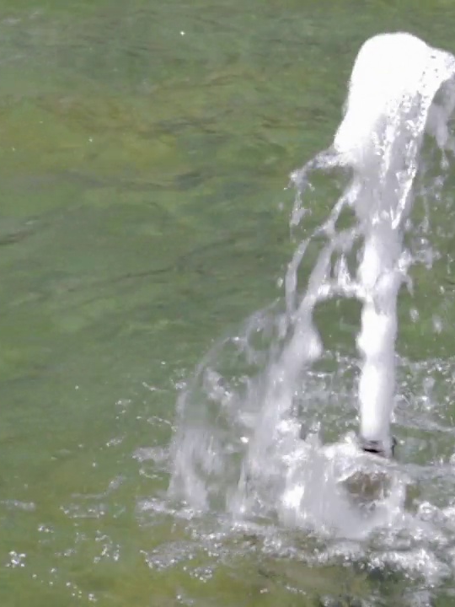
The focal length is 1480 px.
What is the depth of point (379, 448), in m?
5.11
